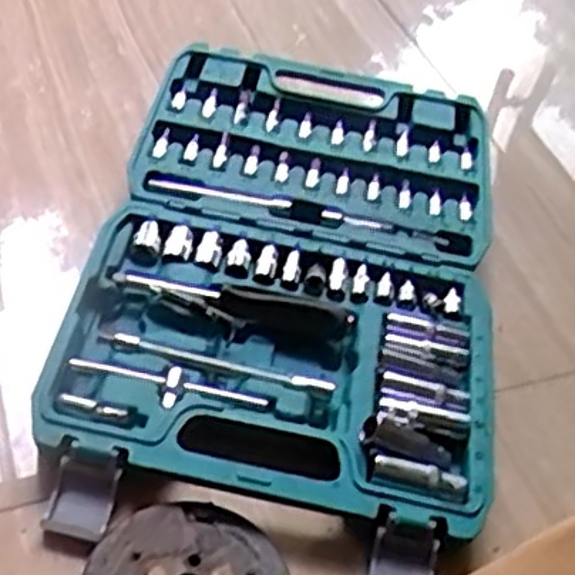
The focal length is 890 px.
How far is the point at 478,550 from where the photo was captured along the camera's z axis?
47.2 cm

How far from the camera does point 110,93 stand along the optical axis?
67.1cm

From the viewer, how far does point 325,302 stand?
0.542 meters

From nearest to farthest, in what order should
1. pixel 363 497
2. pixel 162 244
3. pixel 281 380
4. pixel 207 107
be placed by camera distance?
pixel 363 497 → pixel 281 380 → pixel 162 244 → pixel 207 107

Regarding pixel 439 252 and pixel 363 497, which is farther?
pixel 439 252

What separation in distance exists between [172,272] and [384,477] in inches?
7.03

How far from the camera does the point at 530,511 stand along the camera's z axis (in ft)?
1.615

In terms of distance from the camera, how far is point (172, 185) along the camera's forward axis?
583mm

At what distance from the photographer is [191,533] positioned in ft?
1.428

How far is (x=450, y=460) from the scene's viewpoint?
1.564 ft

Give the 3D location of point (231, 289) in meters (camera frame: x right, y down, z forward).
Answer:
(-0.034, 0.001, 0.534)

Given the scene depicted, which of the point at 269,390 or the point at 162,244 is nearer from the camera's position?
the point at 269,390

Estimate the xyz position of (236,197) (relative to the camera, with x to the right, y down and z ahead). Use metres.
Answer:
(-0.033, -0.059, 0.580)

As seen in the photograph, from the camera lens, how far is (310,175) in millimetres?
612

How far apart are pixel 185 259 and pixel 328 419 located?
0.439 feet

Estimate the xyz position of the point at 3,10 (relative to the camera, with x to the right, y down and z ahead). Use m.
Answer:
(-0.235, -0.229, 0.727)

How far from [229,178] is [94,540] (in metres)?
0.266

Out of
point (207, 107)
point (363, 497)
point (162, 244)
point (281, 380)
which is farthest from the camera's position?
point (207, 107)

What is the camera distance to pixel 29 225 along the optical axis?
1.887 ft

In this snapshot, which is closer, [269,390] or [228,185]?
[269,390]

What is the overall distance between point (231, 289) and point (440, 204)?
16.5 centimetres

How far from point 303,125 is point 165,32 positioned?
0.176m

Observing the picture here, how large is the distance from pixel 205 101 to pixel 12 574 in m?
0.363
